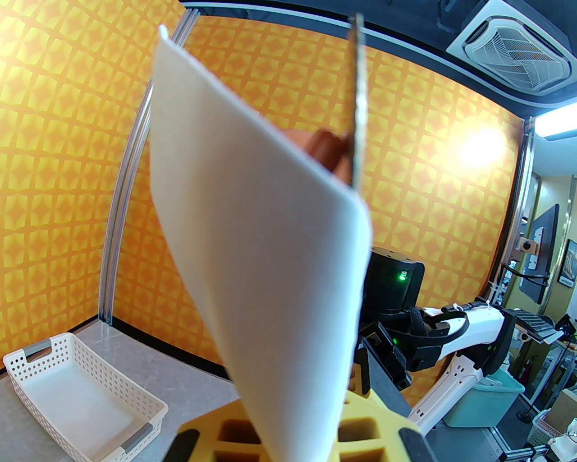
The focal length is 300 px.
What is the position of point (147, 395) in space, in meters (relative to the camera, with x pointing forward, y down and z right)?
(0.442, 0.277, -0.255)

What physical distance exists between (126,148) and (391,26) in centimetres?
252.6

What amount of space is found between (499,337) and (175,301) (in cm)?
74.2

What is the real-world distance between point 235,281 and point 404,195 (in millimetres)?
688

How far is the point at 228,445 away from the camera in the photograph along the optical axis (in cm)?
5.3

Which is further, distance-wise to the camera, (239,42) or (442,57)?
(442,57)

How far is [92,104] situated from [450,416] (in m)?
1.19

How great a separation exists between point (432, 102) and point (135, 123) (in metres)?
0.76

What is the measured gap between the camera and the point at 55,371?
0.43 meters

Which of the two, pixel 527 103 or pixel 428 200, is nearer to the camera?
pixel 428 200

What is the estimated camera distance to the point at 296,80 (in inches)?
25.89

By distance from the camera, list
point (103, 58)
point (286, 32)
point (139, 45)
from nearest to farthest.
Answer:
point (103, 58) → point (139, 45) → point (286, 32)

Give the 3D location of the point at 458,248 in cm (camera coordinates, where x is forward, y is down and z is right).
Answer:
(66.8, 1.9, 41.9)

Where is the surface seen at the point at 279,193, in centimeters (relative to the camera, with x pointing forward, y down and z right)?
(4.3, -0.7, -0.1)

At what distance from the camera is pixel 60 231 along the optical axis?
524mm

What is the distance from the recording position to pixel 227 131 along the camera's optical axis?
1.83 inches

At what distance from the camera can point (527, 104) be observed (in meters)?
1.60

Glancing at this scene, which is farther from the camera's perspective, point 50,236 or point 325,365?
point 50,236

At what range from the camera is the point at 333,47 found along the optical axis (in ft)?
2.09

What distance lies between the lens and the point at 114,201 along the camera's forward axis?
2.289 ft

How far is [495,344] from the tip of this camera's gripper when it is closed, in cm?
45.9

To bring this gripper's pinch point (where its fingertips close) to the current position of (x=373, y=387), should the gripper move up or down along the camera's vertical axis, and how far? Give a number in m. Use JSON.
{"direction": "down", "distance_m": 0.039}

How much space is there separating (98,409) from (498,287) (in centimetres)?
94.6

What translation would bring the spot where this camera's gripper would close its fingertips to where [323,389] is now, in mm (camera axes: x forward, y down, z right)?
(-46, -21, 11)

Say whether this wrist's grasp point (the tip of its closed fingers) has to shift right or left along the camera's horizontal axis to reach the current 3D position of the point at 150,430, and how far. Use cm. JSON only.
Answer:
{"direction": "left", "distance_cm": 21.7}

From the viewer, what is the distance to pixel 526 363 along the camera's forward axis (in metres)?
2.15

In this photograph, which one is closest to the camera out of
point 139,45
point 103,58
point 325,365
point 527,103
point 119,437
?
point 325,365
